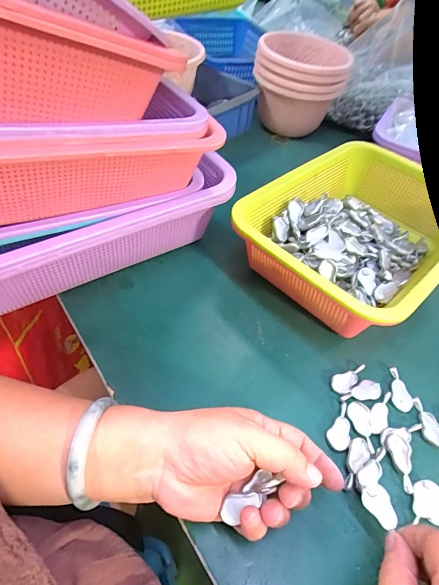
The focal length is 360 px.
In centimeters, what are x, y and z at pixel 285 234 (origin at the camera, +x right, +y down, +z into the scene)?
(7.3, -6.4, 39.9)

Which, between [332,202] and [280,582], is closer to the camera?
[280,582]

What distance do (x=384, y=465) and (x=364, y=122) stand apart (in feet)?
1.924

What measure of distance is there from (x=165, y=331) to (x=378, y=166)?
36.4 cm

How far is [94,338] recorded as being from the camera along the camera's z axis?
1.120ft

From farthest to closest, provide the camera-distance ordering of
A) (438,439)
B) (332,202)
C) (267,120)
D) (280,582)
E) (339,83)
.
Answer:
(267,120), (339,83), (332,202), (438,439), (280,582)

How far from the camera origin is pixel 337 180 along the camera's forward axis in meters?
0.488

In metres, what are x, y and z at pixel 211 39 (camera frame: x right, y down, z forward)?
(-0.018, -0.589, 0.842)

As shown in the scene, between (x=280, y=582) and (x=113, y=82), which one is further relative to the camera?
(x=113, y=82)

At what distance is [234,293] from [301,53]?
503 millimetres

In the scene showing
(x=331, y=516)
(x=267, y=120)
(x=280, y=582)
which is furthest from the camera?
(x=267, y=120)

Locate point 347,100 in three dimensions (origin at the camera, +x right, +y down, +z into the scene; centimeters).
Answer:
(22.8, -34.2, 64.2)

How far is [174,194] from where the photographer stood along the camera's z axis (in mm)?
358

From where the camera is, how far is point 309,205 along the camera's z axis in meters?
0.424

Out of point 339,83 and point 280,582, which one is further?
point 339,83

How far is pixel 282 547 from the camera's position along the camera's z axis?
25.0 centimetres

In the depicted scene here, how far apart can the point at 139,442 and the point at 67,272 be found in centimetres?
18.2

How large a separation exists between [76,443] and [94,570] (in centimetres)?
8.5

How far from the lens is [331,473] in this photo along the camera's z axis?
0.817ft

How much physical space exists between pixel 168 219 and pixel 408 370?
27.2 cm

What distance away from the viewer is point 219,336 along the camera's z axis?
360 millimetres

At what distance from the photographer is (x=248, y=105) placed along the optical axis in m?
0.604

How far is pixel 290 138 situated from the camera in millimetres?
650
